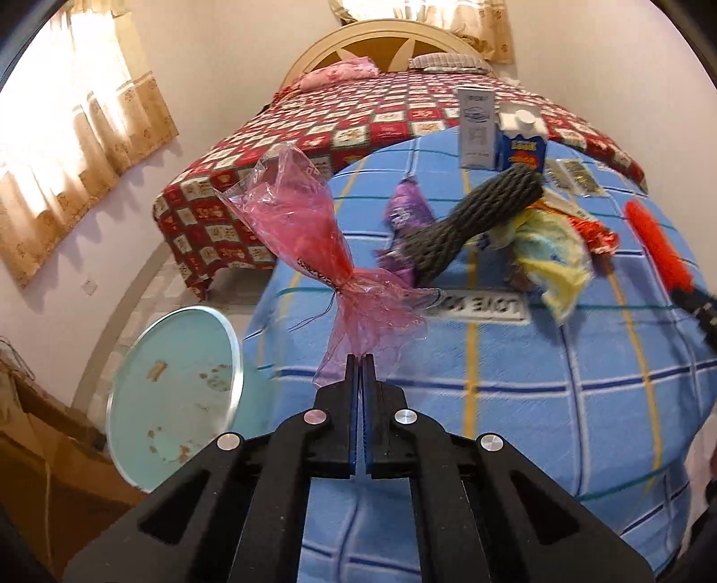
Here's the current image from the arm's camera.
Estimate how far from the lens the spot at pixel 490,155 is. Use millimetres. Number only.
=> 339
Can you tell how far the spot at pixel 231,376 is from the camera (millimetres)? Number only.
=> 384
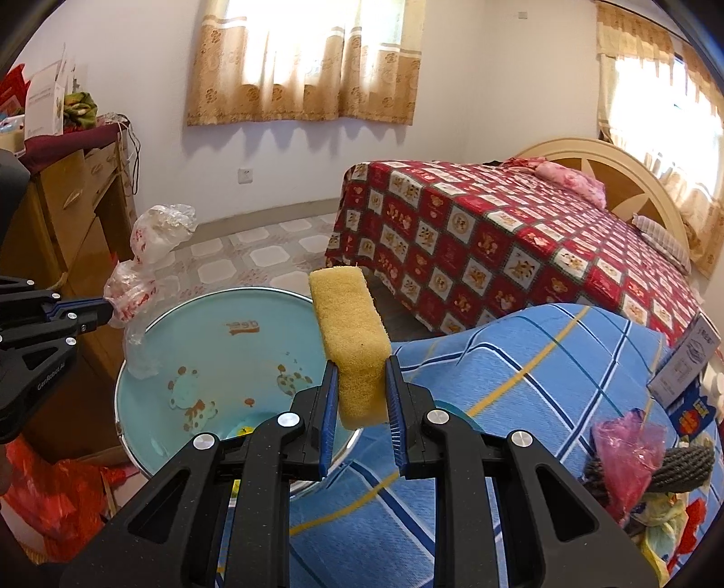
Estimate how far from the lens the spot at pixel 139,406 is. Use millimetres. Number only.
=> 179
Can you tell how far the spot at pixel 449,354 is from the camera (millimetres)? Number only.
=> 296
